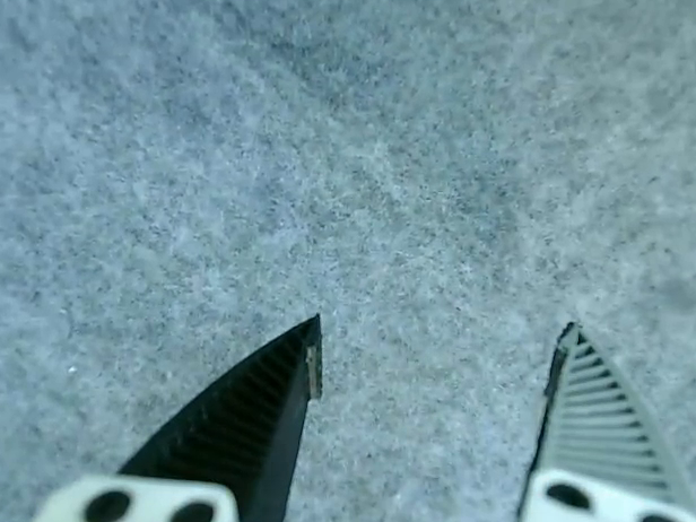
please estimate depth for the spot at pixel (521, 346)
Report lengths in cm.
15.1 cm

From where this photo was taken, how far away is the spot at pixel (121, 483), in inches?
3.0 in

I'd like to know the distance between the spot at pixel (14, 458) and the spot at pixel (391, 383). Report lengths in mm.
120 mm

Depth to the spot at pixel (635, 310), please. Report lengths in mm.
149 mm

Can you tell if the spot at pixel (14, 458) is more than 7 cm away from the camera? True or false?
true

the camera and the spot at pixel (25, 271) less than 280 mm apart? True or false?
true

